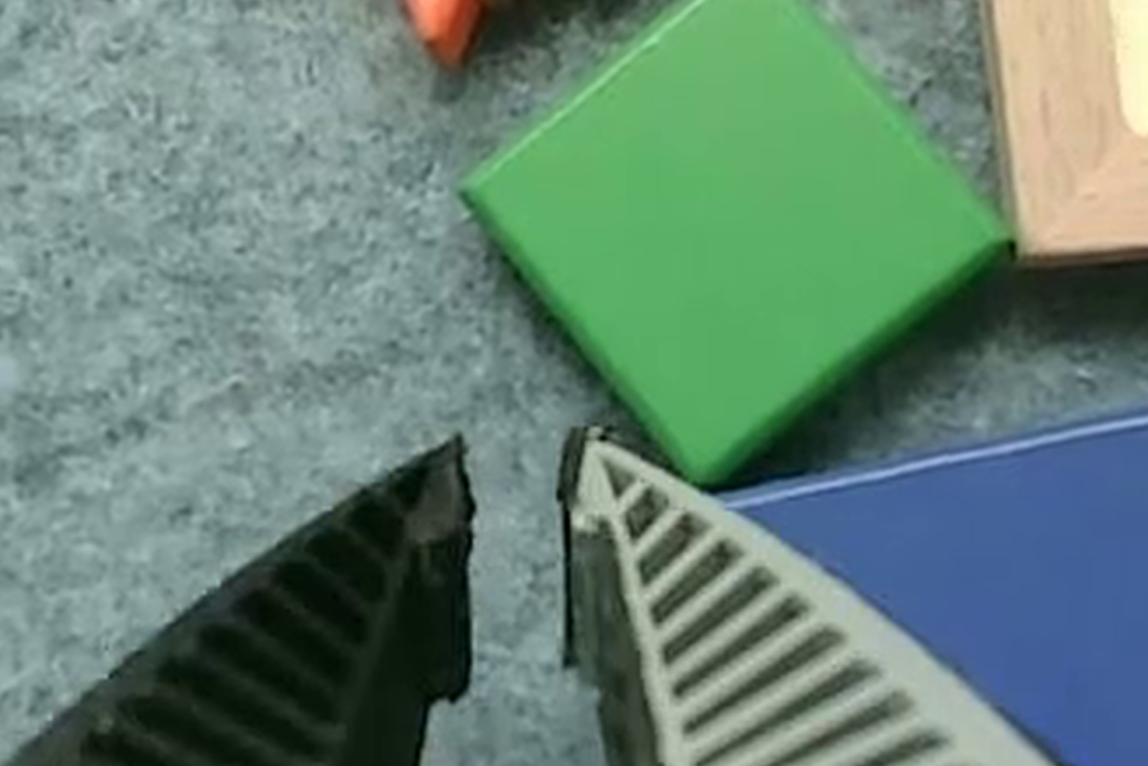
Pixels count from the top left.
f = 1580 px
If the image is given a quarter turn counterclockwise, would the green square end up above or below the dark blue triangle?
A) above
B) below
B) below
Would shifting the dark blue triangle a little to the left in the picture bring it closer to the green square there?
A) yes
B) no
A) yes
